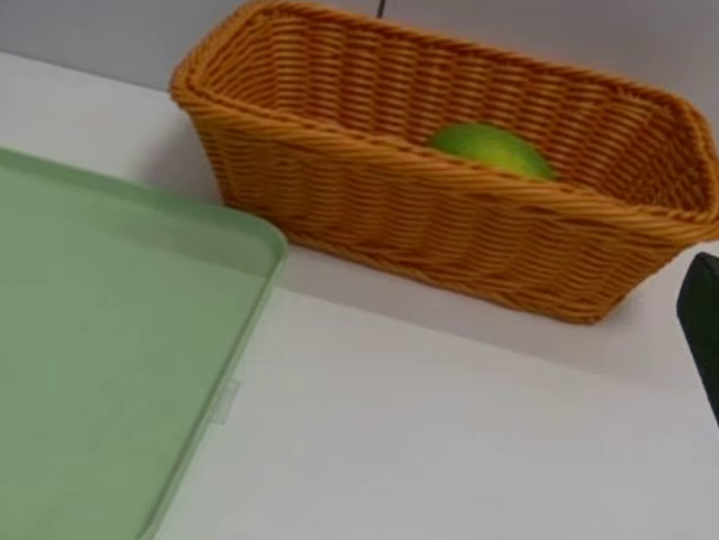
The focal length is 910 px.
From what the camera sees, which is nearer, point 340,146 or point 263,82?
point 340,146

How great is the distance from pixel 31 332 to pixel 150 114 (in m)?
0.26

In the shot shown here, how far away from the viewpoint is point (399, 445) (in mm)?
411

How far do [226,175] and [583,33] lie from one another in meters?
0.26

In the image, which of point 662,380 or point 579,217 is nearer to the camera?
point 579,217

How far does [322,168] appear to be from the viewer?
47.7 cm

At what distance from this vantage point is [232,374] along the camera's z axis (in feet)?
1.38

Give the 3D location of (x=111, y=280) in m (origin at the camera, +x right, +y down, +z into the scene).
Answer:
(-0.129, 0.006, 0.461)

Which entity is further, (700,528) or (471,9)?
(471,9)

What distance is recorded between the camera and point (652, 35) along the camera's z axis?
23.67 inches

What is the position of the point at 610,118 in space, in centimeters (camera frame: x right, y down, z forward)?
(15.6, -9.5, 60.7)

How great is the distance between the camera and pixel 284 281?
0.50 m

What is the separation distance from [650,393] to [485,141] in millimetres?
157

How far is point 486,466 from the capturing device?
411mm

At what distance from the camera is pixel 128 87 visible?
0.67m

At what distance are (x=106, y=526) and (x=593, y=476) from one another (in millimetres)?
219

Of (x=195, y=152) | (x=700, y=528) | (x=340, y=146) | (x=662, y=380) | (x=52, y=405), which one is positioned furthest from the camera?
(x=195, y=152)

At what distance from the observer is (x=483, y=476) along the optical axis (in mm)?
405

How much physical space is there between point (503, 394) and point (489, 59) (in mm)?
247

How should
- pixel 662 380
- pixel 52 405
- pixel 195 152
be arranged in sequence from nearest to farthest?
pixel 52 405 < pixel 662 380 < pixel 195 152

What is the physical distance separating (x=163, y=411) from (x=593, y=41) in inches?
14.89

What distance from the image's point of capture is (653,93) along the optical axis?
599 mm

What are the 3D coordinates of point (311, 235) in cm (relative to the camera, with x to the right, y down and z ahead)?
(-2.9, -1.9, 52.6)
